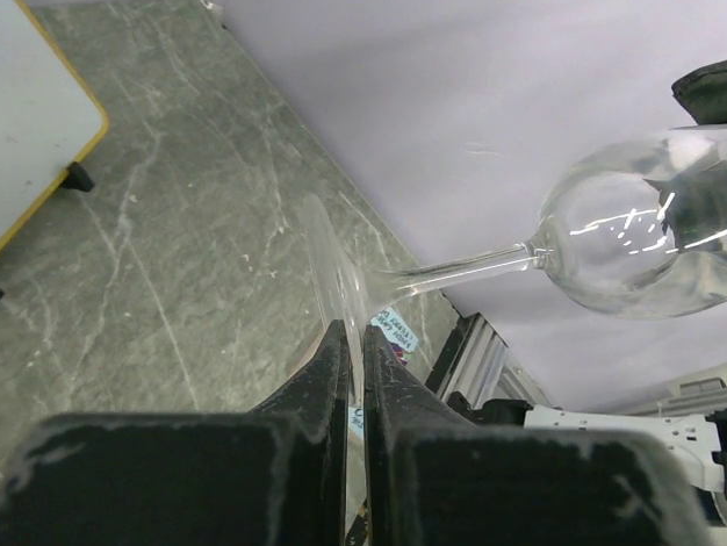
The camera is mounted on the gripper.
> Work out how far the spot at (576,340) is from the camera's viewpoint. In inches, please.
31.5 inches.
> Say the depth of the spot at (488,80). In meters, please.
It's roughly 0.637 meters from the lens.
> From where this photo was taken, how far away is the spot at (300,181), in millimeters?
Close to 705 millimeters.
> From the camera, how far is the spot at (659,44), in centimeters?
52.7 centimeters, roughly.
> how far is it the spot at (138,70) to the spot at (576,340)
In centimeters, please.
Just about 80.5 centimeters.
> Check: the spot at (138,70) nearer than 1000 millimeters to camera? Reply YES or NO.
YES
